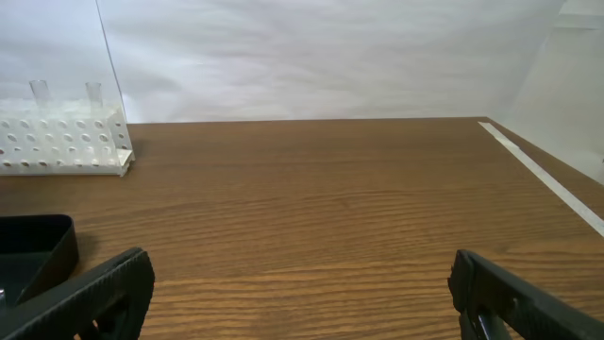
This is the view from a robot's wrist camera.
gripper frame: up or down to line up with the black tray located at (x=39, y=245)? Down
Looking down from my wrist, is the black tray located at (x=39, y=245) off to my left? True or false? True
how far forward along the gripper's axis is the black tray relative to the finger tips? 16.0 cm
